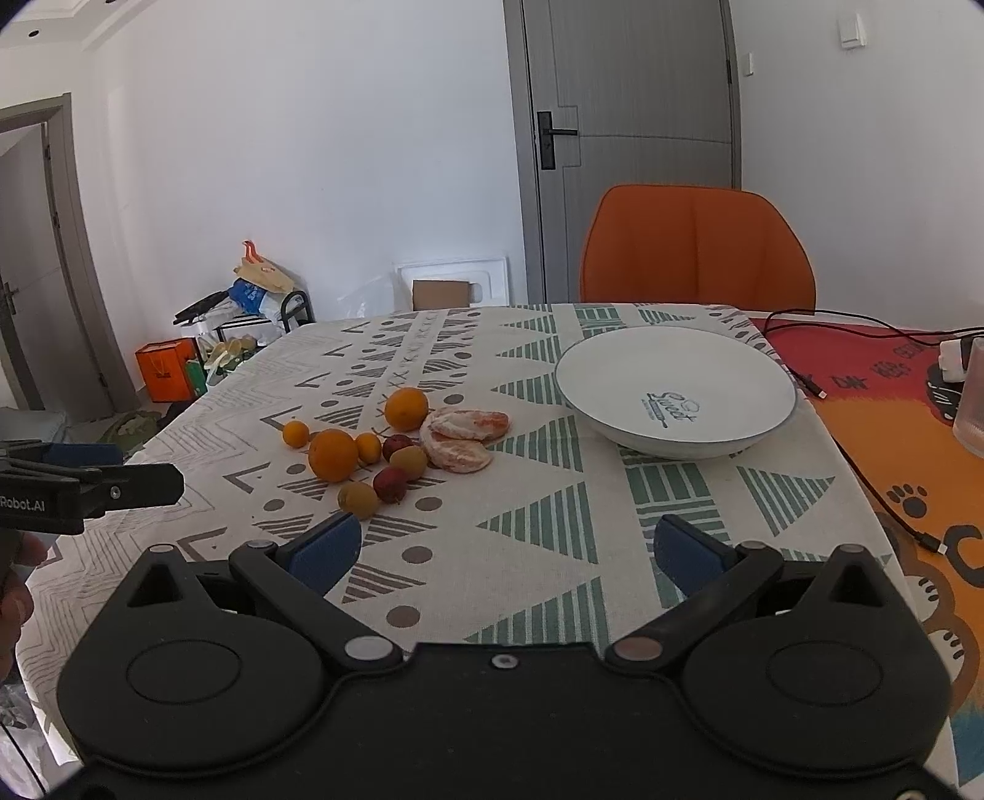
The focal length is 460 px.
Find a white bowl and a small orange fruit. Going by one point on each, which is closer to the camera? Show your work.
White bowl: pixel (661, 390), depth ≈ 40.2 cm
Small orange fruit: pixel (333, 454), depth ≈ 32.4 cm
Comparison: 32.4 < 40.2
Closer: small orange fruit
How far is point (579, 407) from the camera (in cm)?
35.7
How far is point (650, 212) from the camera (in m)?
0.793
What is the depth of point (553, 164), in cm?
155.9
